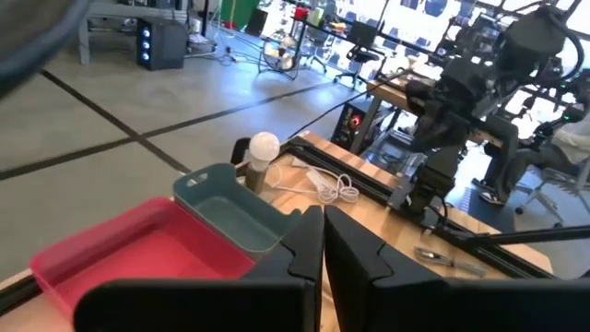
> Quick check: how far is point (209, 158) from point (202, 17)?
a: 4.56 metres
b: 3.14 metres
b
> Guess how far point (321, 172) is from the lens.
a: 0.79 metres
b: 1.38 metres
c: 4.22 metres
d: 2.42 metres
a
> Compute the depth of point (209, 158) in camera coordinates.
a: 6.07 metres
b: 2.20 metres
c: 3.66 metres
b
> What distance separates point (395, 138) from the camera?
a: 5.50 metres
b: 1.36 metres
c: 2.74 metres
c
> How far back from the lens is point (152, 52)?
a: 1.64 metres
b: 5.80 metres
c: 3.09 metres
c
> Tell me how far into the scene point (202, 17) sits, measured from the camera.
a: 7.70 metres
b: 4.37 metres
b
